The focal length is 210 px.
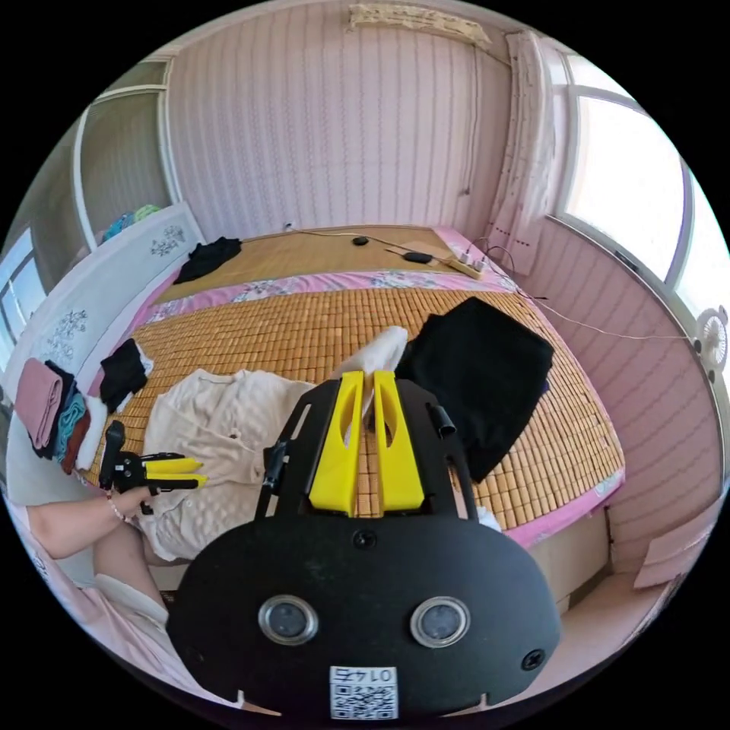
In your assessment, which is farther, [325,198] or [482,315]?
[325,198]

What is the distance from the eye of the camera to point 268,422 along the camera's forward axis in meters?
0.433

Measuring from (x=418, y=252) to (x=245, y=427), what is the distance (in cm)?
108.7

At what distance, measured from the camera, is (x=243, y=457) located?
15.03 inches

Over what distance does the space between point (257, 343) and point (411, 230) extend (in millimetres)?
1311

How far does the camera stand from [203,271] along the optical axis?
1.002 meters

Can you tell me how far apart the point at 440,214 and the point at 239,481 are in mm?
1952

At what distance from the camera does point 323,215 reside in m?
1.353

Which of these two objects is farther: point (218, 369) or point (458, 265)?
point (458, 265)

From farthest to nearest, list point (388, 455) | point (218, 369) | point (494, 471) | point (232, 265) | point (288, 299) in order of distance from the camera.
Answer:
point (232, 265) → point (288, 299) → point (218, 369) → point (494, 471) → point (388, 455)

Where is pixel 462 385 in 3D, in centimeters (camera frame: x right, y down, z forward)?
(18.1, 2.6, 36.8)

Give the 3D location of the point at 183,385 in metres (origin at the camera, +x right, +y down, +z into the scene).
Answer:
(-0.529, 0.039, 0.490)

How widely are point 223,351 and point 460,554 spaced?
0.728m

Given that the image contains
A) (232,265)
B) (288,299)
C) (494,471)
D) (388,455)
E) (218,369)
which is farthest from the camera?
(232,265)

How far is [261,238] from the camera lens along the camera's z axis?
133.8cm

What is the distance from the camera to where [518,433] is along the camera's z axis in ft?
1.040

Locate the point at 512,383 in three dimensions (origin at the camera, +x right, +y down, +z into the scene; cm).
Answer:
(27.1, 2.2, 33.6)

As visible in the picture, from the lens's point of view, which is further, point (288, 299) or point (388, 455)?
point (288, 299)

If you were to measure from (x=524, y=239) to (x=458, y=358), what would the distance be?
142.9 cm

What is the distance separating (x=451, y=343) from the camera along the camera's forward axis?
0.392 meters

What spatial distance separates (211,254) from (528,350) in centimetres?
170.2

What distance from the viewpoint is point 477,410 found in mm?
351

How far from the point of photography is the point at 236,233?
1.346 metres
